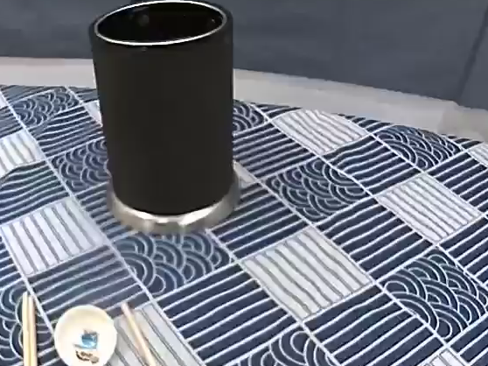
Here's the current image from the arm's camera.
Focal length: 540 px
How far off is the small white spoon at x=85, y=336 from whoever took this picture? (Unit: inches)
about 14.3in
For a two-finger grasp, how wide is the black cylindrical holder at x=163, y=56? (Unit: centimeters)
about 9.8cm
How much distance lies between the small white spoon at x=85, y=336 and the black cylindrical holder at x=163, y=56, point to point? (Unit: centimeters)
about 19.6cm
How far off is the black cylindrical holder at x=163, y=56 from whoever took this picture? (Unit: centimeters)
about 33.9cm
